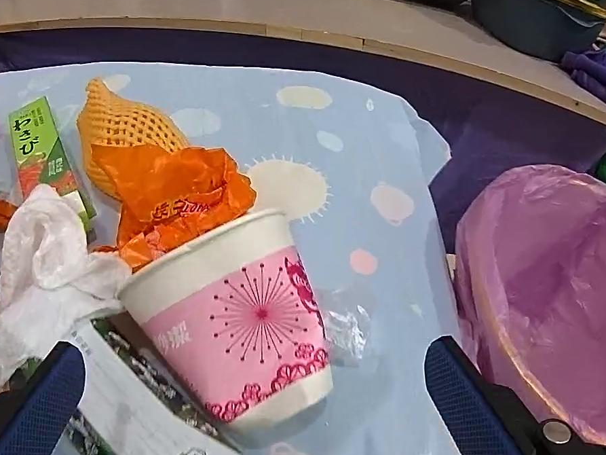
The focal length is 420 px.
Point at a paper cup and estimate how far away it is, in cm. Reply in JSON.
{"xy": [229, 307], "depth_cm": 16.7}
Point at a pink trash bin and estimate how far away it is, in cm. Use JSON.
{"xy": [579, 310], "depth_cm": 33.7}
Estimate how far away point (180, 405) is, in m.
0.159
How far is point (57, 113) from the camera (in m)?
0.370
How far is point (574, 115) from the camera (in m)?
0.483
